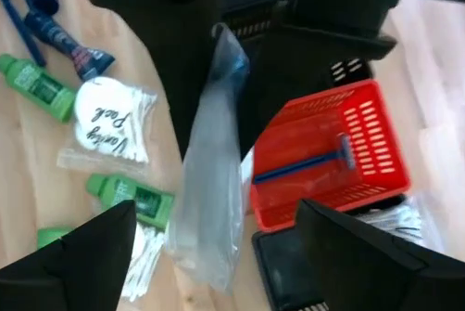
If the hand keeps moving straight where it points, how far until the fingertips are level with the red basket at x=371, y=175? Tell me briefly.
Answer: Estimated 20.4 cm.
Which way is the red basket at x=371, y=175, left or right of the gripper jaws? Tell me briefly.
Answer: Confirmed: right.
